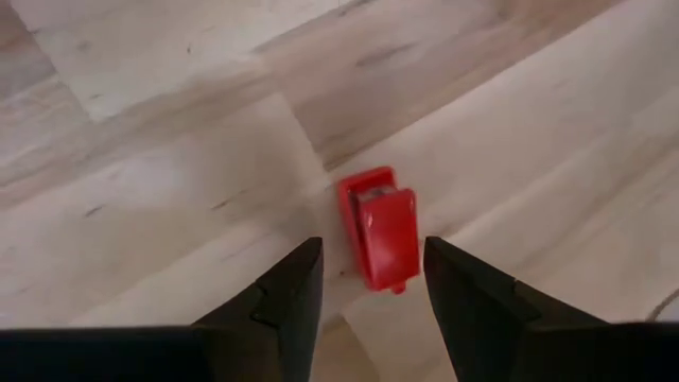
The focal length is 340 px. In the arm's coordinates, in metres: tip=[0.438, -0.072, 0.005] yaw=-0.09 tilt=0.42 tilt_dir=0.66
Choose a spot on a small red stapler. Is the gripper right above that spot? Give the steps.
Small red stapler: pixel (381, 233)
Spot straight below the gripper: (378, 249)
Offset right in the image ≈ -0.001 m
Offset up in the image ≈ 0.006 m
Image right, in the arm's axes = (cos(yaw), sin(yaw)) = (cos(-0.09), sin(-0.09)) = (0.996, -0.090)
Image up, in the arm's axes = (-sin(yaw), cos(yaw)) = (0.090, 0.996)
Move = offset right × image right + offset up × image up = -0.001 × (0.996, -0.090) + 0.006 × (0.090, 0.996) = (0.000, 0.006) m
Target = tip + move = (0.438, -0.072) + (0.000, 0.006) = (0.438, -0.066) m
Length of the move = √(0.000² + 0.006²) = 0.006 m
Lined up (within 0.02 m)? 0.006 < 0.02, so yes
